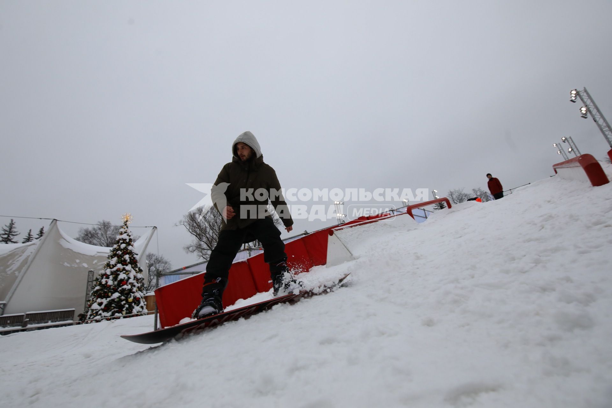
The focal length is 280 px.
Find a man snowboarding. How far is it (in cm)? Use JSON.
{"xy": [244, 221], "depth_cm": 243.4}
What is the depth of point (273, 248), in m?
2.394
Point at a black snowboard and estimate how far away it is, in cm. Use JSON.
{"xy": [226, 316], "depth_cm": 186.6}
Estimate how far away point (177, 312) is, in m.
3.585
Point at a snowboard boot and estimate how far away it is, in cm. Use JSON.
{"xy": [210, 300], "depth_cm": 213.3}
